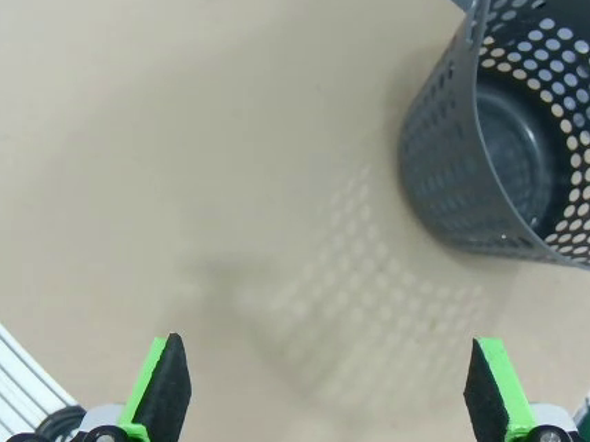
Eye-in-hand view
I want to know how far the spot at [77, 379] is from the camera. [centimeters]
about 41.4 centimeters
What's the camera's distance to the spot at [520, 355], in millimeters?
about 481 millimeters
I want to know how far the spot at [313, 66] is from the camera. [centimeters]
about 48.7 centimeters
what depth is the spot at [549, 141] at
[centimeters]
about 49.4 centimeters
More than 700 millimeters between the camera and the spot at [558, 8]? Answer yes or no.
no
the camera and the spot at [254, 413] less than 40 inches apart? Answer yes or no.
yes
